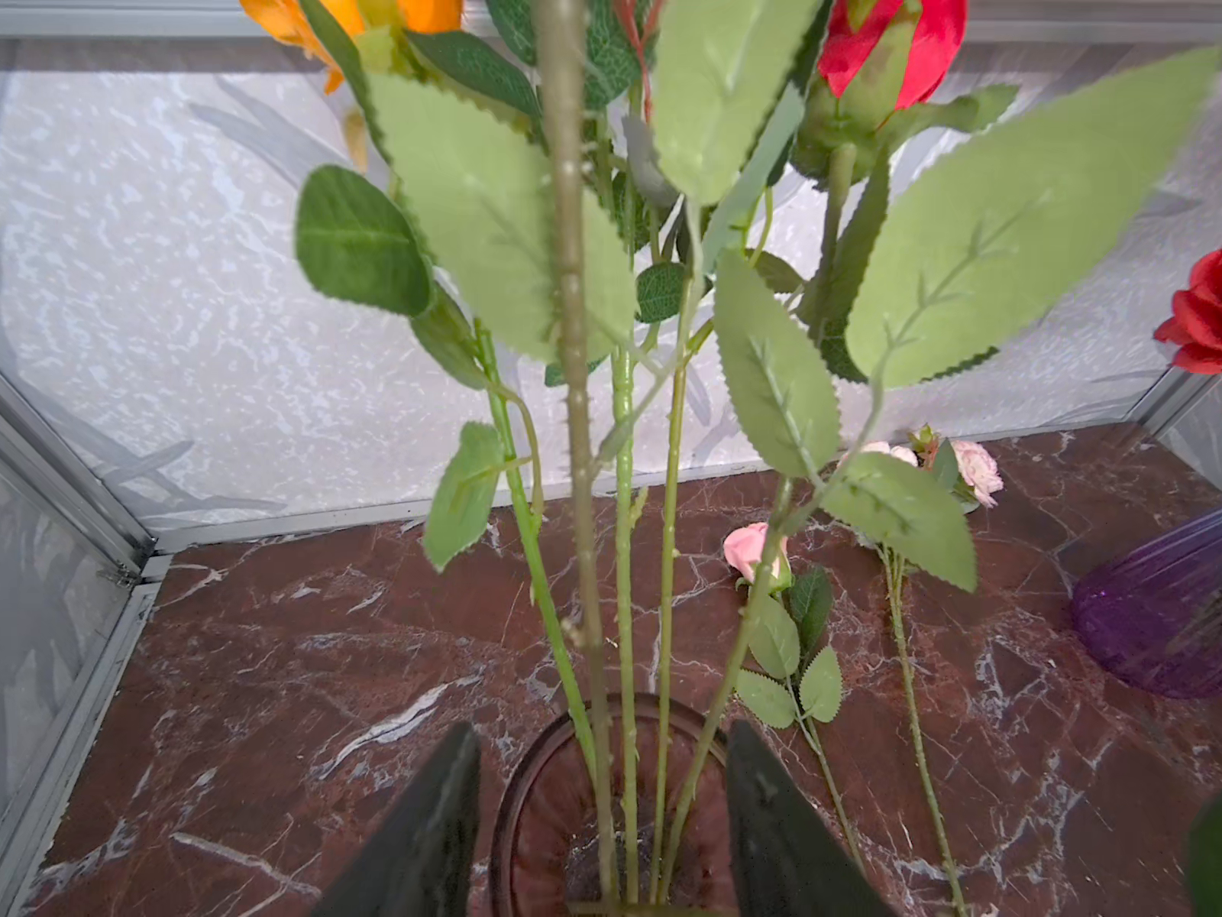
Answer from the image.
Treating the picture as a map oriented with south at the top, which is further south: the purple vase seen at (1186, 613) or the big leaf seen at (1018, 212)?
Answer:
the big leaf
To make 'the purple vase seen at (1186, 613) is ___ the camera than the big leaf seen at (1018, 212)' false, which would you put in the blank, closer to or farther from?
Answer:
closer to
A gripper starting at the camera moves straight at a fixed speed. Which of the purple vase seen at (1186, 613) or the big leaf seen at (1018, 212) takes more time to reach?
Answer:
the purple vase
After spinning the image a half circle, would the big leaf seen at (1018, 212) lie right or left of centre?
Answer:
left
